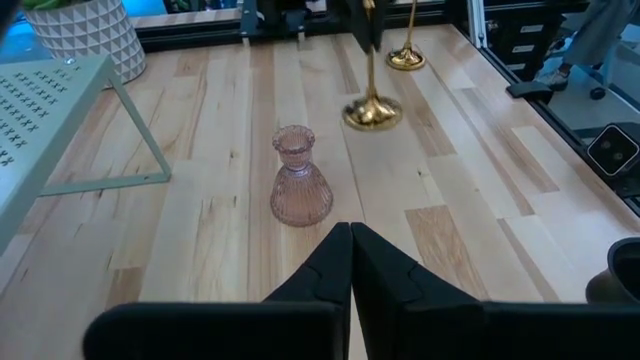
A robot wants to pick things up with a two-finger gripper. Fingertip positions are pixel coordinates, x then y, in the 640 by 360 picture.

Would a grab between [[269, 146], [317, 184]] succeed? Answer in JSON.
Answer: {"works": true}

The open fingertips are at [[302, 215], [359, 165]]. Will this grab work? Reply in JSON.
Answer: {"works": false, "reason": "misses"}

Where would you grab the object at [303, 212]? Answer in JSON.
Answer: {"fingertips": [[267, 184], [327, 143]]}

